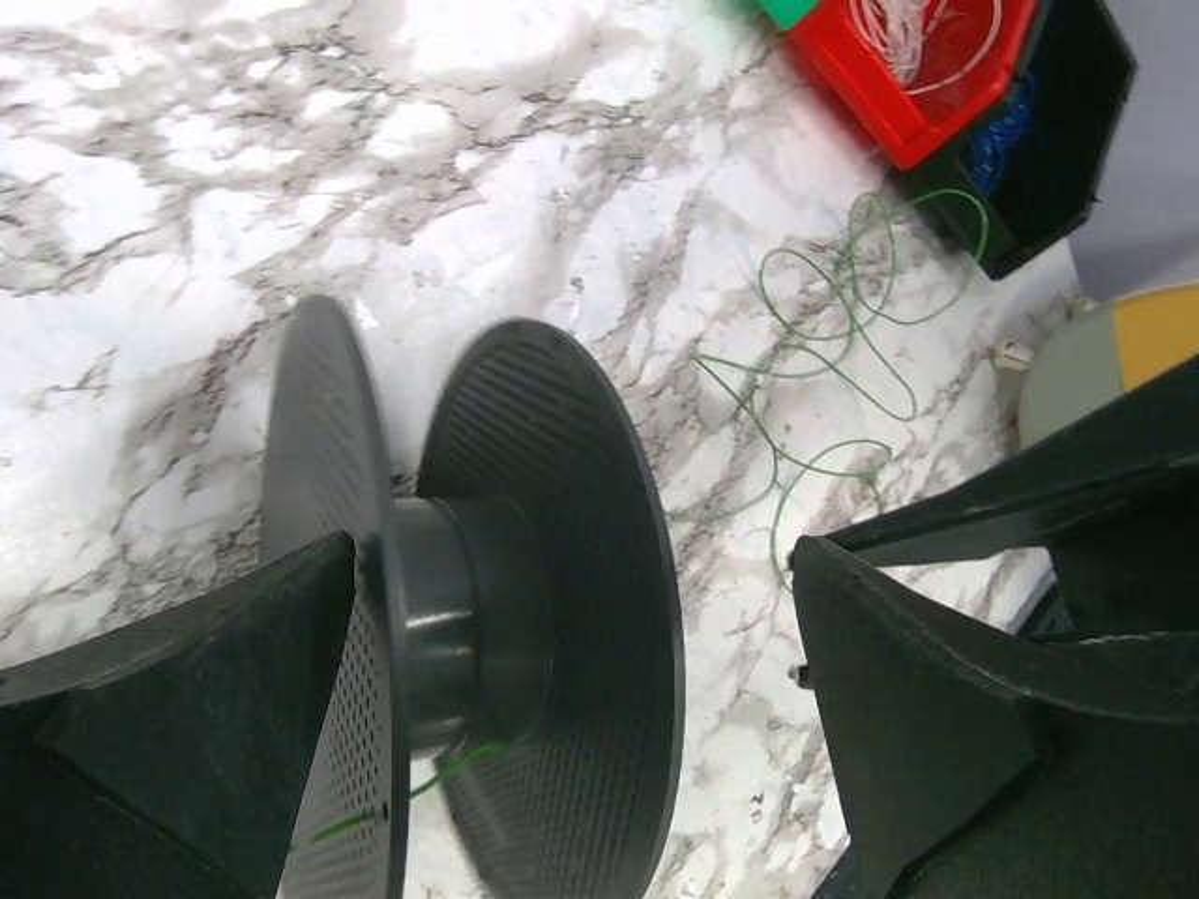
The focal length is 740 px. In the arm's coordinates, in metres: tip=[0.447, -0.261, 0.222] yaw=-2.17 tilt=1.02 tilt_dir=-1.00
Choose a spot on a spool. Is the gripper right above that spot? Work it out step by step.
Spool: at (518, 622)
Going straight down, the gripper lands at: (345, 513)
Gap right in the picture ≈ 0.012 m
Gap up in the picture ≈ -0.025 m
Picture right, in the arm's axes = (cos(yaw), sin(yaw)) = (cos(-2.17), sin(-2.17)) = (-0.564, -0.826)
Picture up, in the arm's axes = (-sin(yaw), cos(yaw)) = (0.826, -0.564)
Move = gap right · picture right + gap up · picture up = 0.012 · (-0.564, -0.826) + (-0.025) · (0.826, -0.564) = (-0.027, 0.004) m
New position = tip + move = (0.447, -0.261) + (-0.027, 0.004) = (0.420, -0.257) m
Distance to move = √((-0.027)² + 0.004²) = 0.027 m
Lined up (within 0.02 m)? 0.027 ≥ 0.02, so no
